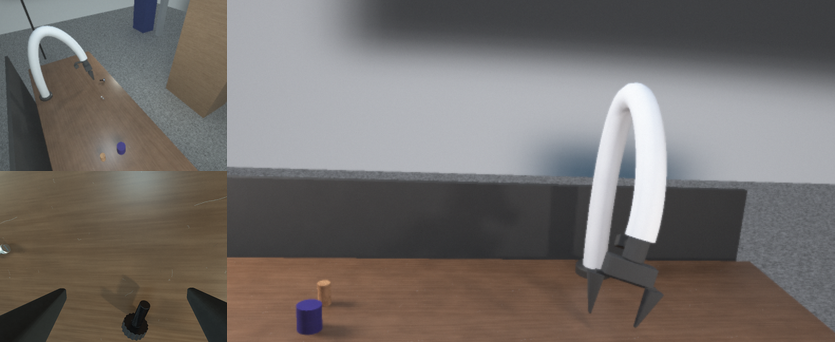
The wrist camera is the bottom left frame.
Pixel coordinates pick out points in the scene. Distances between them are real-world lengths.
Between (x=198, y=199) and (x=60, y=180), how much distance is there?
0.124 meters

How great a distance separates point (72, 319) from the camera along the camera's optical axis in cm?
27.2

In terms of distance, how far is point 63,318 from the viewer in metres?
0.277

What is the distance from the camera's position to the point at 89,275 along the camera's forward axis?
0.736 ft

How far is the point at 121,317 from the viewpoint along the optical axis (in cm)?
24.0

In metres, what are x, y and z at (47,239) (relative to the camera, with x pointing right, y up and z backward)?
(-0.073, 0.019, -0.219)

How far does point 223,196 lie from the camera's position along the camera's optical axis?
14.3cm

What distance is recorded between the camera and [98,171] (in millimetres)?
166

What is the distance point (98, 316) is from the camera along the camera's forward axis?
0.253 m

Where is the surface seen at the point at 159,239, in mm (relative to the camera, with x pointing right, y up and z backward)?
(42, 16, -177)

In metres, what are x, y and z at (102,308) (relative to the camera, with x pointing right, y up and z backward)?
(-0.013, -0.064, -0.243)

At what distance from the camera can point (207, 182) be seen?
0.467 ft

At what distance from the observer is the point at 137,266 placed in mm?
198
